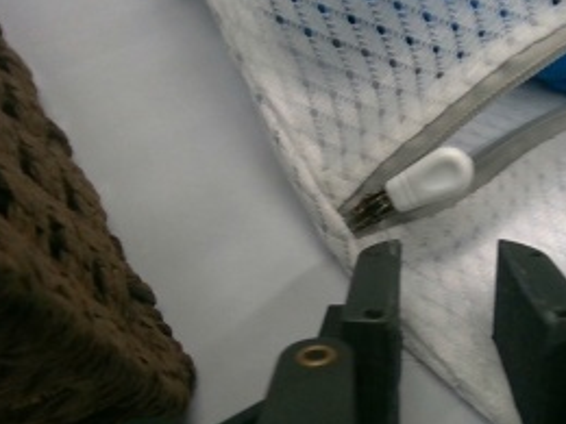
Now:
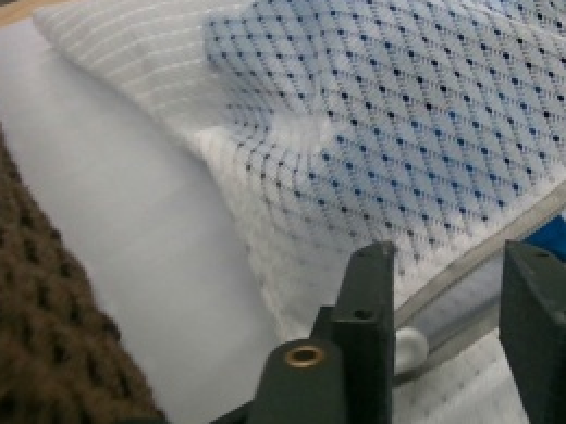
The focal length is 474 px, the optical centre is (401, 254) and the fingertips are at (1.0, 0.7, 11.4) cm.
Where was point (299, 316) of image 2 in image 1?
[308, 134]
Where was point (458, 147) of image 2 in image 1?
out of view
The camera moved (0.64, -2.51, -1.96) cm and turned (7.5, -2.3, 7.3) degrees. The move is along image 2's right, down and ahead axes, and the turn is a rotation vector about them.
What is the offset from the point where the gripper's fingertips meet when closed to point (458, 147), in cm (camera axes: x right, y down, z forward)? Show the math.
Match in image 1: out of view, so can't triangulate
Depth: about 13.1 cm
Right of the camera = (x - centre x) * depth / focal length = (458 - 401) * 13.1 / 474 = 1.6 cm
Down from the camera = (y - centre y) * depth / focal length = (147 - 254) * 13.1 / 474 = -3.0 cm
From the fingertips = (right, down, depth) - fingertips = (1.6, -3.0, 13.1) - (1.0, 0.7, 11.4) = (0.6, -3.7, 1.7) cm
Between the fingers? no
